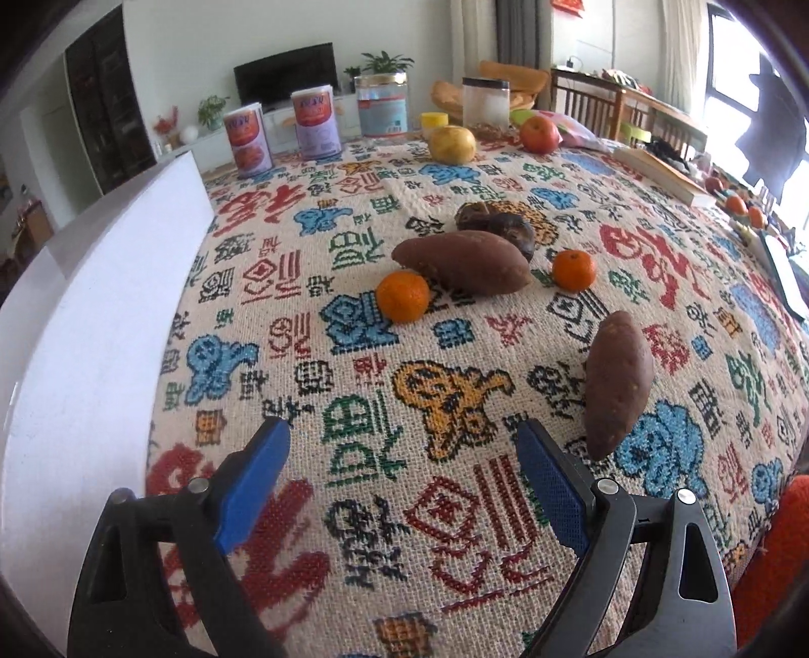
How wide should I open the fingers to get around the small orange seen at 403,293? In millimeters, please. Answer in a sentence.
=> To grasp the small orange seen at 403,293, the gripper must open about 31 mm.
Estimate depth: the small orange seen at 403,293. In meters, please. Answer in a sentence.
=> From the viewpoint of this photo, the small orange seen at 403,293 is 0.177 m away.
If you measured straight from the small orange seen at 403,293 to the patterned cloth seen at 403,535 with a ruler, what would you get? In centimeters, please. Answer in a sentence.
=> In the real scene, the small orange seen at 403,293 and the patterned cloth seen at 403,535 are separated by 12.6 cm, point to point.
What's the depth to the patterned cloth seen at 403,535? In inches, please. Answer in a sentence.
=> The camera sees the patterned cloth seen at 403,535 at a depth of 4.4 in.
